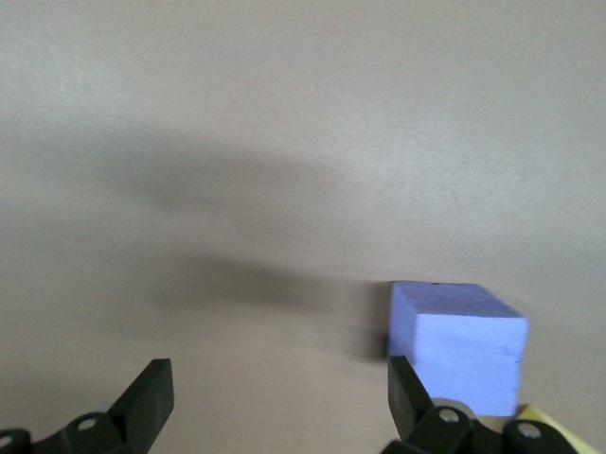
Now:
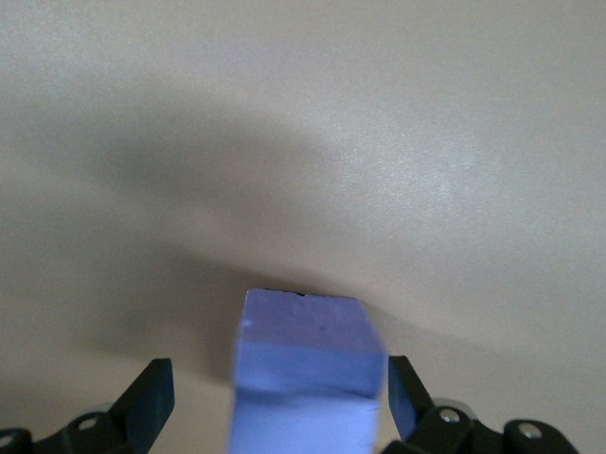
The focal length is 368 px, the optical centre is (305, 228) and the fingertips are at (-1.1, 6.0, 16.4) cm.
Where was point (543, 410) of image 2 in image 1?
out of view
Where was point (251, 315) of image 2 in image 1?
[412, 297]
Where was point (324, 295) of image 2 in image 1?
[452, 283]
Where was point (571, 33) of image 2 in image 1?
out of view
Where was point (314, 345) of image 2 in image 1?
[473, 314]
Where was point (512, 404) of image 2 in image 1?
out of view
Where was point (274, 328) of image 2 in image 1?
[437, 305]
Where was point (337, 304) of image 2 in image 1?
[466, 288]
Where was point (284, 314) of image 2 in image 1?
[435, 296]
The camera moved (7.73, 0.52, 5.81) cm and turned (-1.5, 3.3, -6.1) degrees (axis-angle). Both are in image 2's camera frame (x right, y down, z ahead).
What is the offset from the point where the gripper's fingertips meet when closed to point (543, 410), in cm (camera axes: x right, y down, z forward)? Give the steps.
In image 1: out of view, so can't triangulate
Depth ≈ 20.9 cm
Right of the camera ≈ 13.7 cm
Down from the camera ≈ 10.5 cm
From the fingertips = (right, down, depth) - fingertips = (13.7, 10.5, 20.9) - (-1.1, 6.0, 16.4) = (14.8, 4.5, 4.5) cm
Between the fingers? no
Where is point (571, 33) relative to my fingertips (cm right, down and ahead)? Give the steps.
In image 1: out of view, so can't triangulate
Depth ≈ 17.0 cm
Right of the camera = (x - centre x) × depth / focal length = (571 - 305) × 17.0 / 368 = 12.3 cm
Down from the camera = (y - centre y) × depth / focal length = (33 - 228) × 17.0 / 368 = -9.0 cm
From the fingertips = (right, down, depth) - fingertips = (12.3, -9.0, 17.0) - (-1.1, 6.0, 16.4) = (13.4, -15.0, 0.6) cm
Between the fingers? no
